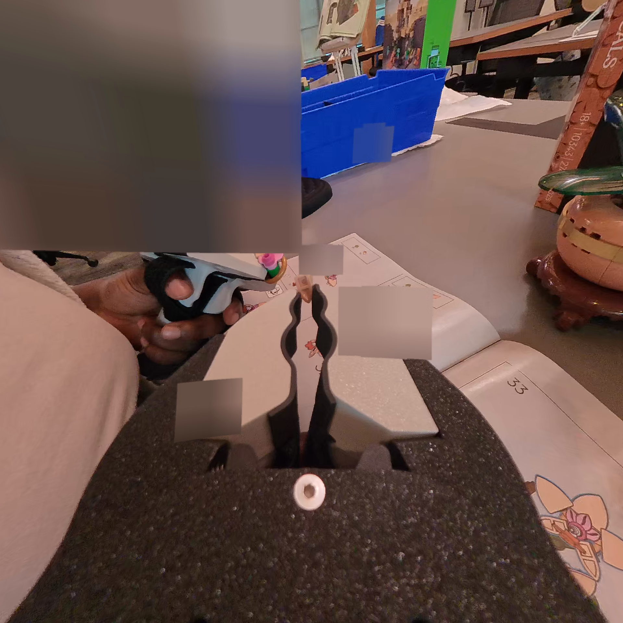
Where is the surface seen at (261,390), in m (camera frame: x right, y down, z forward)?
(-0.014, 0.022, 0.073)

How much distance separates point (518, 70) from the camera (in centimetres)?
157.0

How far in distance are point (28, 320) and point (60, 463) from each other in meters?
0.08

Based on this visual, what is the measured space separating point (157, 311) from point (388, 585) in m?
0.22

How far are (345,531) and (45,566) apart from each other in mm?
144

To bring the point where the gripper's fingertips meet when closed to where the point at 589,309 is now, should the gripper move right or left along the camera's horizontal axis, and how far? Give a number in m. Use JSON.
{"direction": "right", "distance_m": 0.176}

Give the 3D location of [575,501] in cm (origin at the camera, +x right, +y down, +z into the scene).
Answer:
(12.0, 8.6, 11.8)

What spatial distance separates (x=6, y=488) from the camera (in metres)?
0.10

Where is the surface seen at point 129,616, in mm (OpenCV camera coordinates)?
(-25, 42, 36)

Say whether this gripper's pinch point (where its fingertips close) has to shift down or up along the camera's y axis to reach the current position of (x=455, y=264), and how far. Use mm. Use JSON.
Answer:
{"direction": "up", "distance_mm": 34}

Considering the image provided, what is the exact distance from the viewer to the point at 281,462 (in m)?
0.15

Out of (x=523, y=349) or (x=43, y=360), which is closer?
(x=43, y=360)

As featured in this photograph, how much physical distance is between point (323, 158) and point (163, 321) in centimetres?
39.2

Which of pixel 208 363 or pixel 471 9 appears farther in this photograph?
pixel 471 9

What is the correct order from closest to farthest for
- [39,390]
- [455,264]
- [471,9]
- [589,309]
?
[39,390] < [589,309] < [455,264] < [471,9]

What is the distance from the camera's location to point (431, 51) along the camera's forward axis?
714 millimetres

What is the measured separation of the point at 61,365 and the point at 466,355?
0.826ft

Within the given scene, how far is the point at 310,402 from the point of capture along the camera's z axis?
0.17 meters

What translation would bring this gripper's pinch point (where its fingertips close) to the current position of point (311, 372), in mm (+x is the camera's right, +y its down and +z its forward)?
(1, 55, 48)

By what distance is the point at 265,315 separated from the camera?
10.4cm

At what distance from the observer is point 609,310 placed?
0.16 meters

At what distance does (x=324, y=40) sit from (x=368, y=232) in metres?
1.04

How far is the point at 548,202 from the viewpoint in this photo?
0.28 m

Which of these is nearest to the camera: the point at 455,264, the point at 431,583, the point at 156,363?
the point at 431,583

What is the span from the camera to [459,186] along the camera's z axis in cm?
35.9

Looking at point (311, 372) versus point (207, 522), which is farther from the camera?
point (311, 372)

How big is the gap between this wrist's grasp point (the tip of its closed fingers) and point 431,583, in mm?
118
